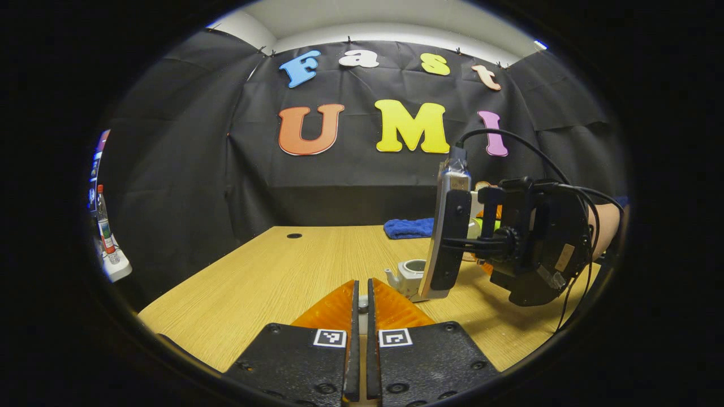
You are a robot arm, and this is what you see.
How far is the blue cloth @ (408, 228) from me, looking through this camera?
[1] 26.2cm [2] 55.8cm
2
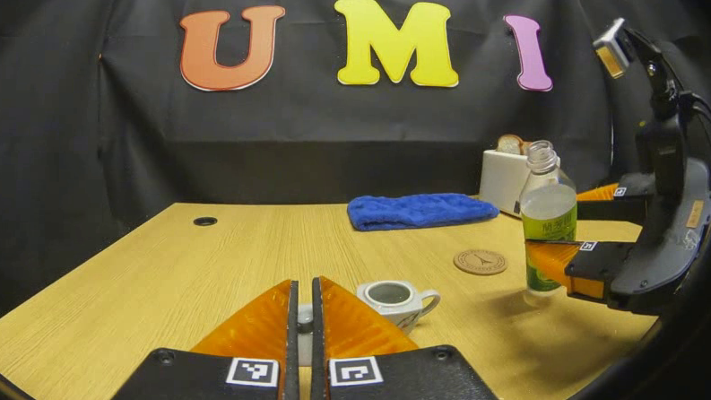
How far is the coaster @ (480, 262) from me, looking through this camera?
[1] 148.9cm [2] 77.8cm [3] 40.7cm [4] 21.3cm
3
